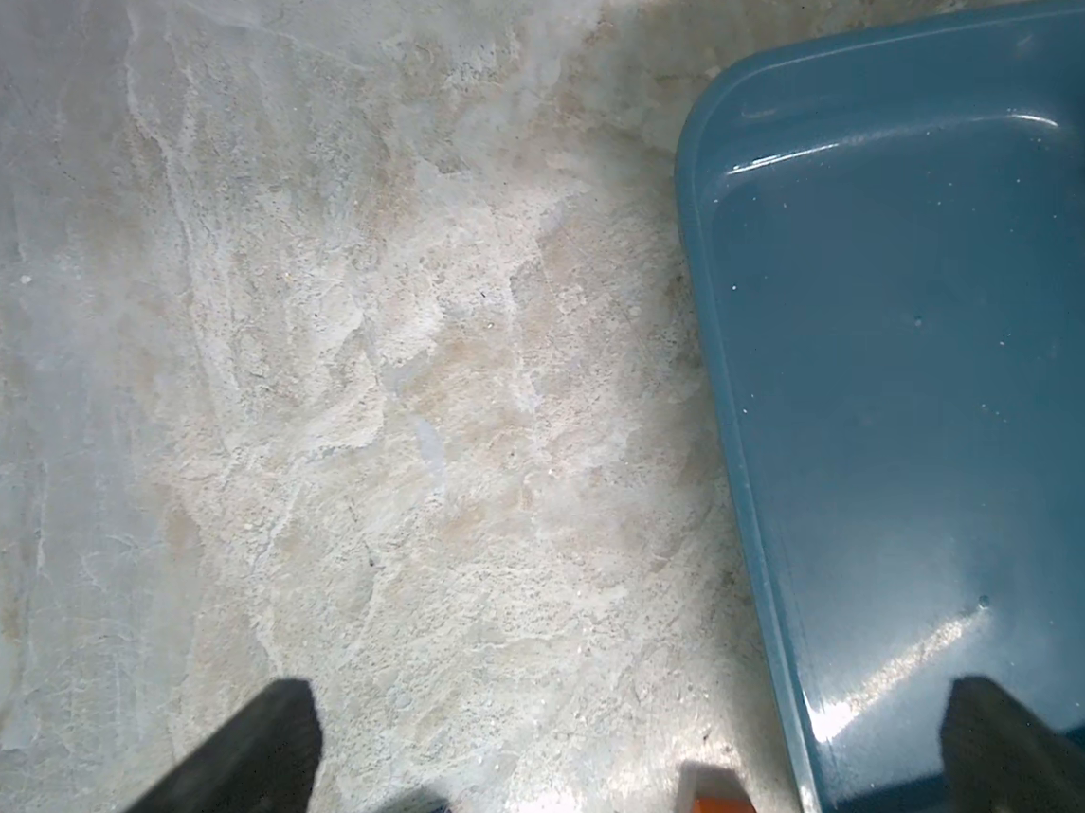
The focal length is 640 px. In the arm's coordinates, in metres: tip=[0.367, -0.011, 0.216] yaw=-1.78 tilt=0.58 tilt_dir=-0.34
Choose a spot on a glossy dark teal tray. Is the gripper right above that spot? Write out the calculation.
Glossy dark teal tray: pixel (1034, 463)
Where the gripper would land: (593, 500)
Offset right in the picture ≈ 0.217 m
Offset up in the picture ≈ 0.014 m
Picture right, in the arm's axes = (cos(yaw), sin(yaw)) = (cos(-1.78), sin(-1.78)) = (-0.208, -0.978)
Picture up, in the arm's axes = (-sin(yaw), cos(yaw)) = (0.978, -0.208)
Move = offset right × picture right + offset up × picture up = 0.217 × (-0.208, -0.978) + 0.014 × (0.978, -0.208) = (-0.031, -0.215) m
Goal = tip + move = (0.367, -0.011) + (-0.031, -0.215) = (0.336, -0.226) m
Length of the move = √((-0.031)² + (-0.215)²) = 0.217 m
Lined up (within 0.02 m)? 0.217 ≥ 0.02, so no
